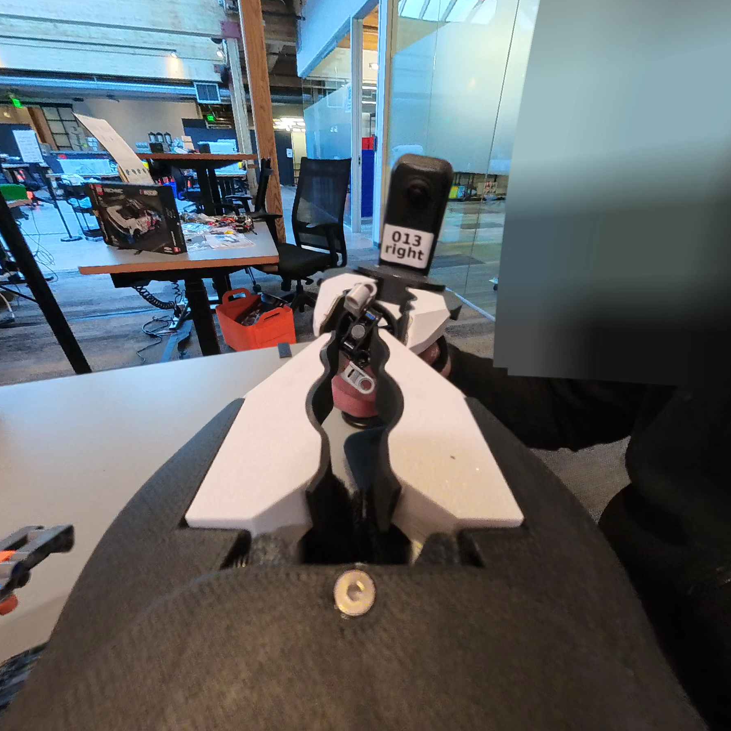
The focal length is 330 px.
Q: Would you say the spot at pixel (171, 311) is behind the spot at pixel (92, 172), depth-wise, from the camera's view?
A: nope
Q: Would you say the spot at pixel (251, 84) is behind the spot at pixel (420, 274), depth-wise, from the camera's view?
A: yep
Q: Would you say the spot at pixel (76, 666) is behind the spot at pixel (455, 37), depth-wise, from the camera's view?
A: nope
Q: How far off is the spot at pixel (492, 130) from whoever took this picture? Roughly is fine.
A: 2.2 m
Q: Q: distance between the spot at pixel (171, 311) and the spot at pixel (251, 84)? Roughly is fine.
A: 2.3 m
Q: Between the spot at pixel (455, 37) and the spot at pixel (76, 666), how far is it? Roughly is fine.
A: 3.4 m
